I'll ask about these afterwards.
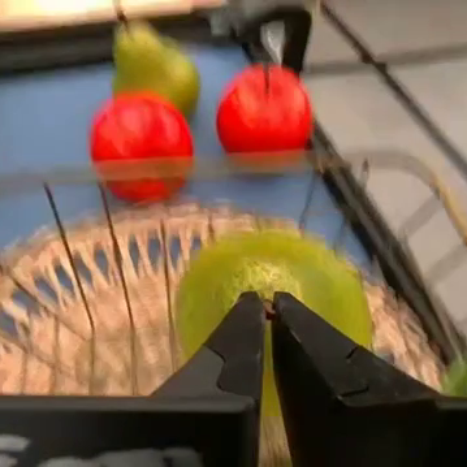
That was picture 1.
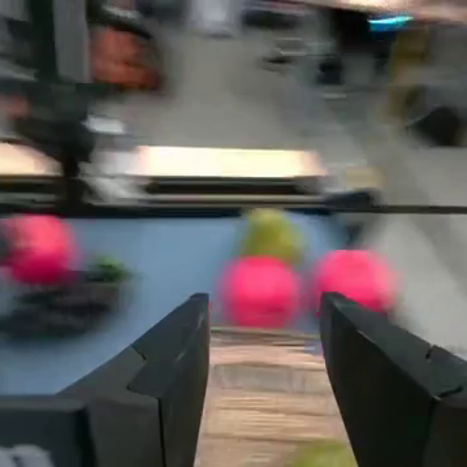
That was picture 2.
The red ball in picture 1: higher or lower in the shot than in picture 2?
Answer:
Higher.
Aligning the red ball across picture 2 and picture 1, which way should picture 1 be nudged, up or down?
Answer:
Down.
